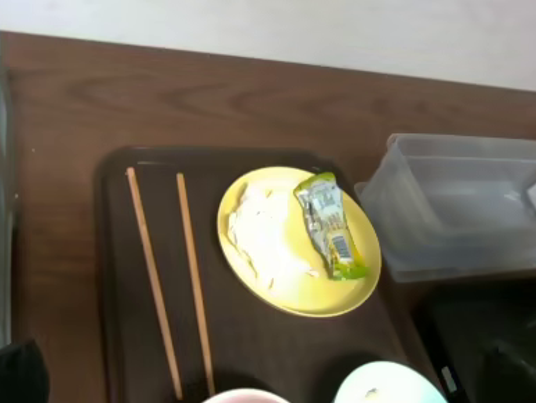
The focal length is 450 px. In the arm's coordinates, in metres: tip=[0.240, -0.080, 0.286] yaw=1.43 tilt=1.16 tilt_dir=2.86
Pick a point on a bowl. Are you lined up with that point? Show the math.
Bowl: pixel (407, 393)
Going straight down, the gripper lands: below the picture
Error right in the picture: about 0.233 m
Error up in the picture: about 0.093 m
Picture right, in the arm's axes = (cos(yaw), sin(yaw)) = (cos(1.43), sin(1.43)) = (0.140, 0.990)
Picture up, in the arm's axes = (-sin(yaw), cos(yaw)) = (-0.990, 0.140)
Move = error right * picture right + error up * picture up = 0.233 * (0.140, 0.990) + 0.093 * (-0.990, 0.140) = (-0.059, 0.244) m
Target = tip + move = (0.240, -0.080) + (-0.059, 0.244) = (0.181, 0.164) m
Length of the move = sqrt((-0.059)^2 + 0.244^2) = 0.251 m
Lined up (within 0.02 m)? 0.251 >= 0.02, so no
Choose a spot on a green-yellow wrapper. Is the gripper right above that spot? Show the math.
Green-yellow wrapper: pixel (317, 192)
Going straight down, the gripper lands: below the picture
Error right in the picture: about 0.153 m
Error up in the picture: about 0.300 m
Picture right, in the arm's axes = (cos(yaw), sin(yaw)) = (cos(1.43), sin(1.43)) = (0.140, 0.990)
Picture up, in the arm's axes = (-sin(yaw), cos(yaw)) = (-0.990, 0.140)
Move = error right * picture right + error up * picture up = 0.153 * (0.140, 0.990) + 0.300 * (-0.990, 0.140) = (-0.276, 0.193) m
Target = tip + move = (0.240, -0.080) + (-0.276, 0.193) = (-0.036, 0.113) m
Length of the move = sqrt((-0.276)^2 + 0.193^2) = 0.337 m
Lined up (within 0.02 m)? 0.337 >= 0.02, so no
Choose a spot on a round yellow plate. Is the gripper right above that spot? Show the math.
Round yellow plate: pixel (311, 296)
Going straight down, the gripper lands: below the picture
Error right in the picture: about 0.151 m
Error up in the picture: about 0.183 m
Picture right, in the arm's axes = (cos(yaw), sin(yaw)) = (cos(1.43), sin(1.43)) = (0.140, 0.990)
Picture up, in the arm's axes = (-sin(yaw), cos(yaw)) = (-0.990, 0.140)
Move = error right * picture right + error up * picture up = 0.151 * (0.140, 0.990) + 0.183 * (-0.990, 0.140) = (-0.160, 0.175) m
Target = tip + move = (0.240, -0.080) + (-0.160, 0.175) = (0.080, 0.095) m
Length of the move = sqrt((-0.160)^2 + 0.175^2) = 0.237 m
Lined up (within 0.02 m)? 0.237 >= 0.02, so no
